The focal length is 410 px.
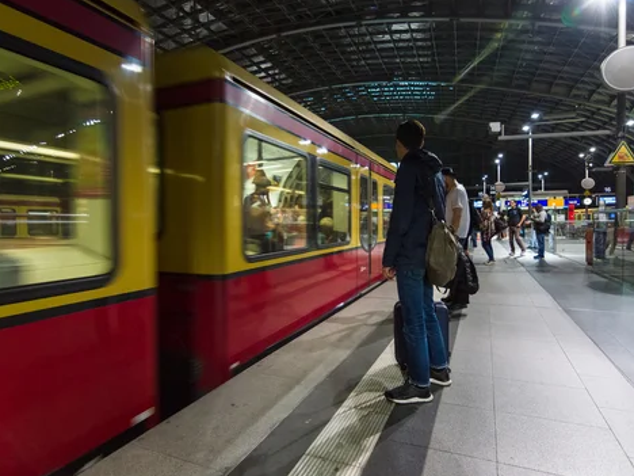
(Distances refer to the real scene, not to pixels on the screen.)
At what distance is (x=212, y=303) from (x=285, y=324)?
126 cm

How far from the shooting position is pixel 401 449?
2.42m

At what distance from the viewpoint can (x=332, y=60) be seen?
19486 mm

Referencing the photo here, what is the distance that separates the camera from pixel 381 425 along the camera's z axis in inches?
106

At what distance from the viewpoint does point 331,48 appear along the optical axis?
721 inches

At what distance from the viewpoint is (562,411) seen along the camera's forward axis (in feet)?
9.64

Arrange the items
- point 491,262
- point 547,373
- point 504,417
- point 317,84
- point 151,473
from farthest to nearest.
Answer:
point 317,84 → point 491,262 → point 547,373 → point 504,417 → point 151,473

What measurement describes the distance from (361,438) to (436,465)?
455 mm

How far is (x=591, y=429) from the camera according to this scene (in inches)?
106

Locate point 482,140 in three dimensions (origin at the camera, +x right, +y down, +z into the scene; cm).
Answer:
(1719, -1018, 4400)

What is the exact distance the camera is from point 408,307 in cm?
297

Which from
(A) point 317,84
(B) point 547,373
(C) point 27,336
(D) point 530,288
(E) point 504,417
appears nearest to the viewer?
(C) point 27,336

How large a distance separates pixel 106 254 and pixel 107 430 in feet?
3.05

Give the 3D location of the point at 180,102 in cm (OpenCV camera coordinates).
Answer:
(-105, -104, 311)

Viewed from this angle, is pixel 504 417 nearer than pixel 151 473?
No

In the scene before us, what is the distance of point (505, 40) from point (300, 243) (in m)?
17.9

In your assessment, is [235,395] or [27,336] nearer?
[27,336]

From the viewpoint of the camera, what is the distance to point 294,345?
4268 millimetres

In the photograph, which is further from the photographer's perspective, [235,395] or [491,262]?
[491,262]

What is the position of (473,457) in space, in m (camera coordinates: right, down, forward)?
(0.87, 1.22, 2.37)

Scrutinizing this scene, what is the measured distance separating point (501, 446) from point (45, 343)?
2.50 metres

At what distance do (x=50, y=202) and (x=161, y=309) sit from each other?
4.76 feet

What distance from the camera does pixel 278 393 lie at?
3.13 meters
